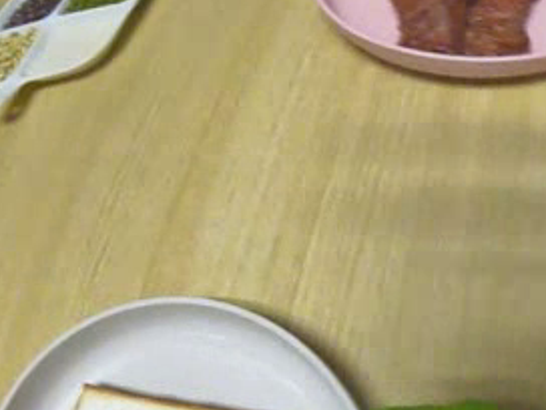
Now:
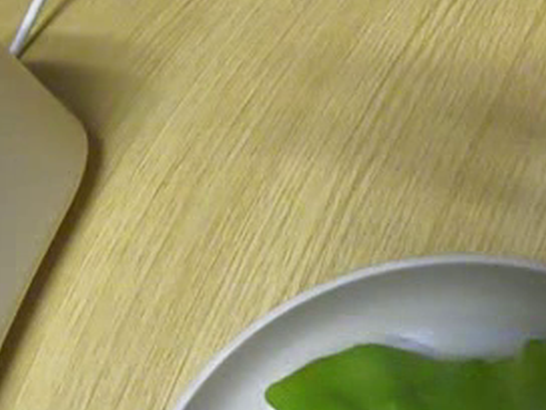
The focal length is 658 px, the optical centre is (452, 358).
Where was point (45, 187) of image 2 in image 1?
out of view
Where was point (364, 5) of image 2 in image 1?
[99, 128]
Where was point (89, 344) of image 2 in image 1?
out of view
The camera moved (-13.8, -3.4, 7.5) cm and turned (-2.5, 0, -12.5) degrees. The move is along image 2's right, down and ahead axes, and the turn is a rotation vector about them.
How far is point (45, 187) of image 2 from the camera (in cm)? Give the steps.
Match in image 1: out of view, so can't triangulate
Depth by eye ≈ 20.0 cm
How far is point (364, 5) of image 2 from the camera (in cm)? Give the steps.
Match in image 1: (99, 128)
Lens distortion: too large to triangulate
Depth by eye ≈ 26.7 cm
